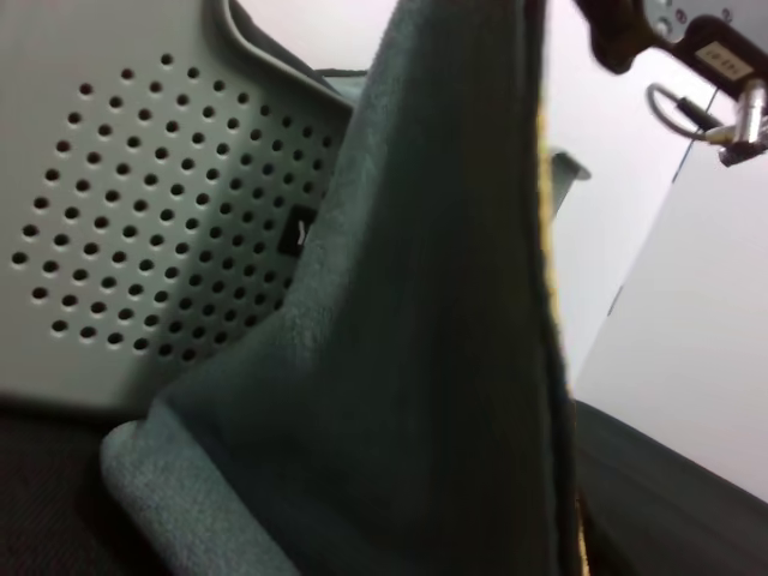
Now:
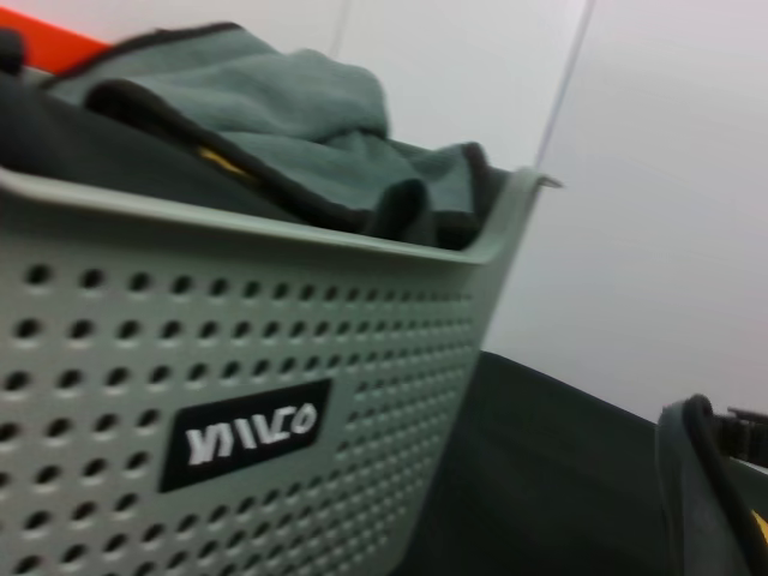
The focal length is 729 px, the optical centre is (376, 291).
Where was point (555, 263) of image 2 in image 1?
[653, 325]
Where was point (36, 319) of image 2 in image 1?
[238, 120]
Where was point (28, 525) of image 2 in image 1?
[214, 233]
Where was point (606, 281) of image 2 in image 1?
[701, 346]
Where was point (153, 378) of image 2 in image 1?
[285, 179]
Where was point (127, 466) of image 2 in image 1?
[265, 225]
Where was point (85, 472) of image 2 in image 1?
[245, 217]
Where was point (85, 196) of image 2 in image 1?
[270, 58]
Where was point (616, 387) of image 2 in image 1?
[700, 447]
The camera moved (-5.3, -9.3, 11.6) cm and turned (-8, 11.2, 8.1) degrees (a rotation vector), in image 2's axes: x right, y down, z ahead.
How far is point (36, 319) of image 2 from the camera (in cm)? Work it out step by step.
Same point in image 1: (238, 120)
Lens distortion: small
Corrected for the turn = (238, 120) rotated by (8, -11.2, -8.1) degrees = (39, 28)
Disparity in y = 28 - 319 = -291 px
Pixels from centre = 28 - 291 = -263 px
Depth = (focal length * move down - pixels from centre * move ahead) / disparity = (729 * (-9.3) - (-263) * 11.6) / (-291) = (-6779.7 - (-3050.8)) / (-291) = -3728.9 / (-291) = 12.8 cm
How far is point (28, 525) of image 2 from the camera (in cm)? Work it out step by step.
Same point in image 1: (214, 233)
Lens distortion: small
Corrected for the turn = (214, 233) rotated by (8, -11.2, -8.1) degrees = (36, 158)
Disparity in y = 158 - 525 = -367 px
Pixels from centre = 158 - 291 = -133 px
Depth = (focal length * move down - pixels from centre * move ahead) / disparity = (729 * (-9.3) - (-133) * 11.6) / (-367) = (-6779.7 - (-1542.8)) / (-367) = -5236.9 / (-367) = 14.3 cm
